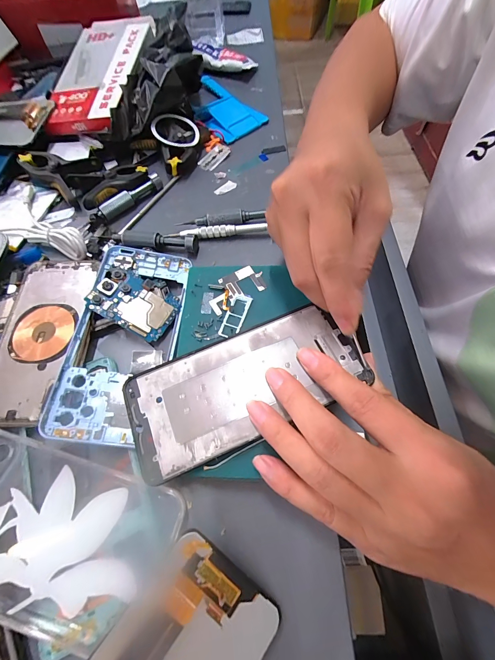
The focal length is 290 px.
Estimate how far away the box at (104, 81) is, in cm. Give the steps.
Endpoints: (124, 19), (68, 135)
True size ≈ 15.9 cm
Size in the image = √((124 − 68)² + (135 − 19)²) = 129 px
Distance from the camera = focal length × true size / size in the image = 290 × 15.9 / 129 = 35.7 cm
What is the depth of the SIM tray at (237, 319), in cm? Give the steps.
Endpoints: (243, 294), (225, 338)
True size ≈ 3.7 cm
Size in the image = √((243 − 225)² + (338 − 294)²) = 48 px
Distance from the camera = focal length × true size / size in the image = 290 × 3.7 / 48 = 22.4 cm
